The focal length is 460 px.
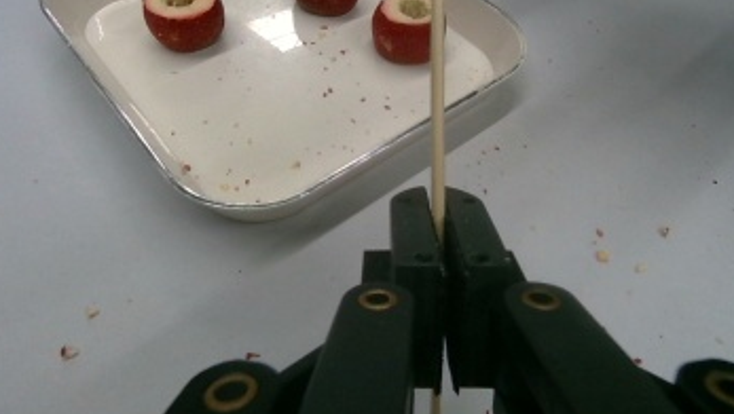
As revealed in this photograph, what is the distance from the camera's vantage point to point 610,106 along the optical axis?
0.194 metres

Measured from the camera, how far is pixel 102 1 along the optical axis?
19.6cm

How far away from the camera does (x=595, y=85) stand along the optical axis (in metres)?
0.201

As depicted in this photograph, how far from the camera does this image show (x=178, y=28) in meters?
0.172

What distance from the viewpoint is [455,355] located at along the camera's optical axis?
0.260ft

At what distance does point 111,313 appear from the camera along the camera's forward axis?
12.9 cm

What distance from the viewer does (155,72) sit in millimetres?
179

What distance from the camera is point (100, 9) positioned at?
0.196 meters

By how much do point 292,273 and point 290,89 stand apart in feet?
0.252

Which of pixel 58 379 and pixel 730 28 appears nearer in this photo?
pixel 58 379

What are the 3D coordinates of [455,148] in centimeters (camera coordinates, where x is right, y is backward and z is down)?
(3.4, -17.3, -2.2)

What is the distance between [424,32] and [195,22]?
0.285 ft

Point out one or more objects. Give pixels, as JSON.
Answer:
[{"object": "skewer", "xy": [436, 74]}]

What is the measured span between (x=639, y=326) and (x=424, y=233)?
95 mm

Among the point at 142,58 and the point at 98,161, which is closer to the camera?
the point at 98,161

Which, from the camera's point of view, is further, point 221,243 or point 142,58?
point 142,58

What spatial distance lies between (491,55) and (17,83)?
0.613 feet

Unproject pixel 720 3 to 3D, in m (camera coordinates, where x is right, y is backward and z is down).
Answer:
(0.203, -0.252, -0.117)
